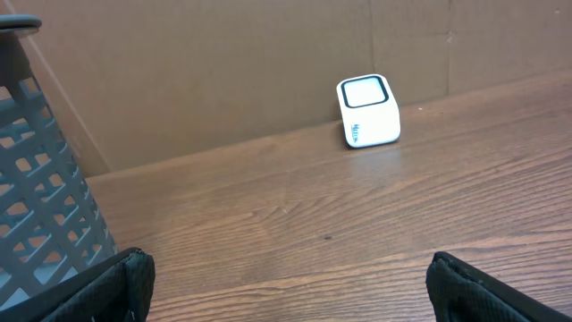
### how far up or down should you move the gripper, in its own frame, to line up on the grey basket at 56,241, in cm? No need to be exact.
8 cm down

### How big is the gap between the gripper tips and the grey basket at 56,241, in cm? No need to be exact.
21 cm

